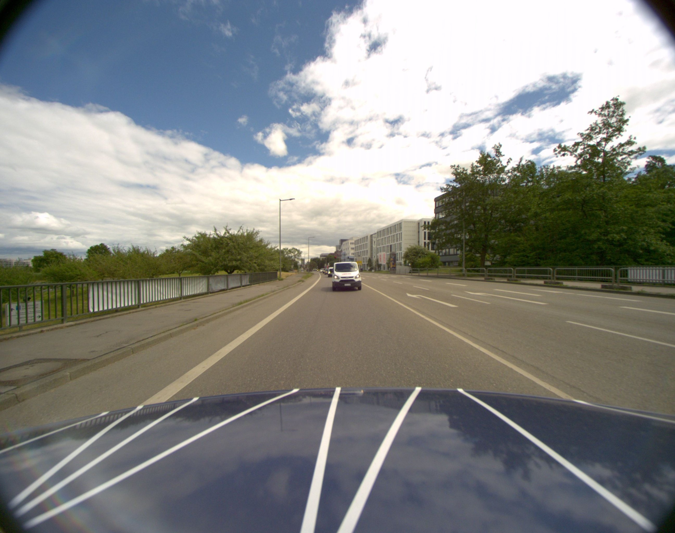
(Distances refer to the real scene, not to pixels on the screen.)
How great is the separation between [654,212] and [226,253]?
38296 millimetres

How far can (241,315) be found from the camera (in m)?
8.61

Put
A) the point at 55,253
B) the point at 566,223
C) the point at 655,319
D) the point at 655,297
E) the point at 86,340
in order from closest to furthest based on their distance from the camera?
the point at 86,340, the point at 655,319, the point at 655,297, the point at 566,223, the point at 55,253

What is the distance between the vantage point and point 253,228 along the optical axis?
29533mm

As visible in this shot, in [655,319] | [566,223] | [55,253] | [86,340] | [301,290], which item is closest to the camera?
[86,340]

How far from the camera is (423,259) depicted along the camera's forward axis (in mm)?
45013

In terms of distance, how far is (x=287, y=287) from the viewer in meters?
18.8

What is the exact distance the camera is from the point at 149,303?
8617 millimetres

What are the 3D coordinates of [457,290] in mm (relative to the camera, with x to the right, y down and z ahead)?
(7374, 1336, 14663)

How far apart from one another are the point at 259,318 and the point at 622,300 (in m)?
14.2

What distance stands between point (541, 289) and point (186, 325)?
1792 cm

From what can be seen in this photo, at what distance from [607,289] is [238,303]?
17.4 meters

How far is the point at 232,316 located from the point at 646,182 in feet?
103

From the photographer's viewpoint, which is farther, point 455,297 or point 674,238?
point 674,238

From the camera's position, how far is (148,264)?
32.0m

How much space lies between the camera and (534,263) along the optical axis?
23.8 metres

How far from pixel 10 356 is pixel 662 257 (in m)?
35.1

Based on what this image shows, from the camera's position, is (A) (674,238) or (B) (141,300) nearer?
(B) (141,300)

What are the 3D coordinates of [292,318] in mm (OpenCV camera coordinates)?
(-1550, 1654, 7925)

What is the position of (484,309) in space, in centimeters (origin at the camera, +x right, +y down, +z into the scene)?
(526, 147, 854)

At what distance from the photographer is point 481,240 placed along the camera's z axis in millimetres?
29751

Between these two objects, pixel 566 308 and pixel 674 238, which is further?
pixel 674 238

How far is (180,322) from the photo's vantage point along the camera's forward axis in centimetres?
710
